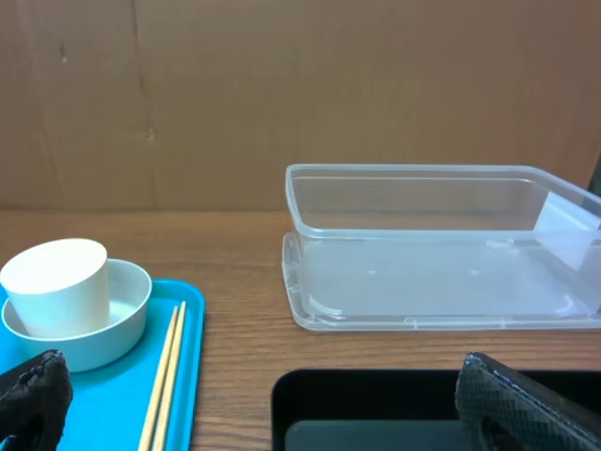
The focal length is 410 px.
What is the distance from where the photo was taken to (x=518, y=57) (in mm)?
574

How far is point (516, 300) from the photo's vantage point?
0.408m

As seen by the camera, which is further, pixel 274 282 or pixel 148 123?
pixel 148 123

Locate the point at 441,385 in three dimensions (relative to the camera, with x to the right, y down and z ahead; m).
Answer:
(0.095, 0.109, 0.287)

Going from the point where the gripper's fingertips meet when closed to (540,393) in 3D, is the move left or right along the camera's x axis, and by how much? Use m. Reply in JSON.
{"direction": "right", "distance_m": 0.051}

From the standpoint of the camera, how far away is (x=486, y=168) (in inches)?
20.77

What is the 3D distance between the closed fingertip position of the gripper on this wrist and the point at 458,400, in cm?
4.7

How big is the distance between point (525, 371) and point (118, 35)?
1.865ft

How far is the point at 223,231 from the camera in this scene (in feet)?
1.876

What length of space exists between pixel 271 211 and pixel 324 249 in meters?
0.293

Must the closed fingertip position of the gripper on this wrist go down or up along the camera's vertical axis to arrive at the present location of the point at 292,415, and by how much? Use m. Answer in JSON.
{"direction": "down", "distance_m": 0.100}

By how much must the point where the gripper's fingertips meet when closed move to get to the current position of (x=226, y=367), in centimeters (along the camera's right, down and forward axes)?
(-5.4, 8.6, 24.4)

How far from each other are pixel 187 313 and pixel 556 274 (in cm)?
34.9

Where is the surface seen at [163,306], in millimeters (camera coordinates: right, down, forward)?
(-140, 82, 402)

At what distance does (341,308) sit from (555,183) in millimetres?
298

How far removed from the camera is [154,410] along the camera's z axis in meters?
0.285

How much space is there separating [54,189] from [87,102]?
15.3 centimetres

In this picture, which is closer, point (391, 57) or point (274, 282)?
point (274, 282)

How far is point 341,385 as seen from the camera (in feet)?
0.929

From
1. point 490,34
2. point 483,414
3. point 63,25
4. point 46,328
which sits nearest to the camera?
point 483,414

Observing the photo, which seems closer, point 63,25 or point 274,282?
point 274,282

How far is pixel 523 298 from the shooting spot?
0.408 metres

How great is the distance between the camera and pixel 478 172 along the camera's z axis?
0.524 meters

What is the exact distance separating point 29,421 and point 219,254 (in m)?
0.437

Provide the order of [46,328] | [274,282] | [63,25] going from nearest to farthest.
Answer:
[46,328], [274,282], [63,25]

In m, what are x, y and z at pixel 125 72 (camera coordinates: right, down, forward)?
(-0.237, -0.208, 0.529)

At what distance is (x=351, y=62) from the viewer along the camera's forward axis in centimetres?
55.5
